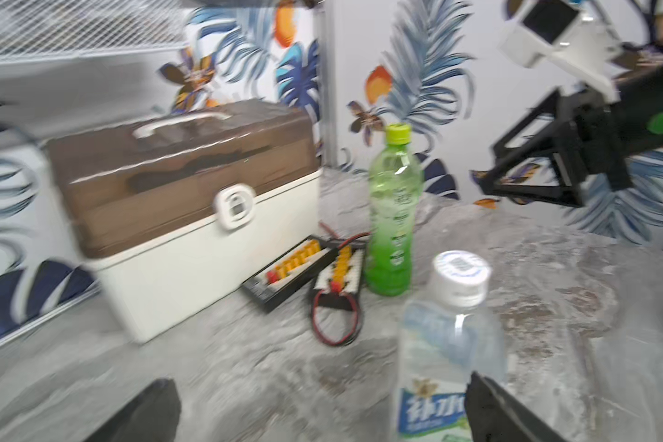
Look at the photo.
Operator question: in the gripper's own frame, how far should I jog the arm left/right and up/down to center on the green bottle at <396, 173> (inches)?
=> right: 3.3 inches, then down: 1.1 inches
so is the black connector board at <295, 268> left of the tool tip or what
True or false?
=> true
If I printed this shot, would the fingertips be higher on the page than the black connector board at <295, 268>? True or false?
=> false
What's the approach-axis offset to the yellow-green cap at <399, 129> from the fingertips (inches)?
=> 11.5 inches
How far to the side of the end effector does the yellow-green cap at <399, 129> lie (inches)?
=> right: 3.3 inches
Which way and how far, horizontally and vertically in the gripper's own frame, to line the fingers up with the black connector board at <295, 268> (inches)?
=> left: 1.7 inches, then down: 7.0 inches
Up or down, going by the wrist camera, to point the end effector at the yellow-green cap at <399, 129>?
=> up
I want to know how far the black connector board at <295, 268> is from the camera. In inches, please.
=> 18.1 inches
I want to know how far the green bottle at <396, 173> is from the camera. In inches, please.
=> 14.2 inches
